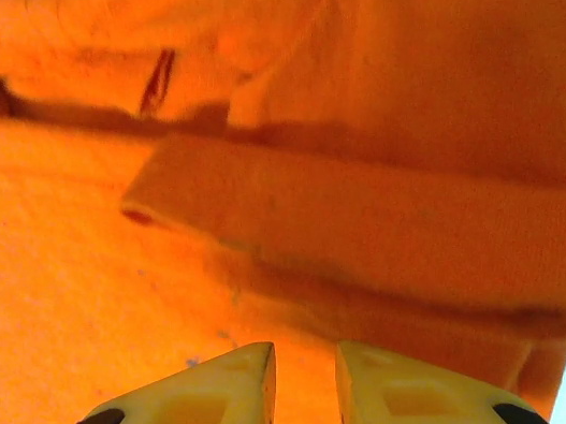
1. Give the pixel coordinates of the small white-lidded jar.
Small white-lidded jar not found
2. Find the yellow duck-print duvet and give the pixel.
Can't see any yellow duck-print duvet
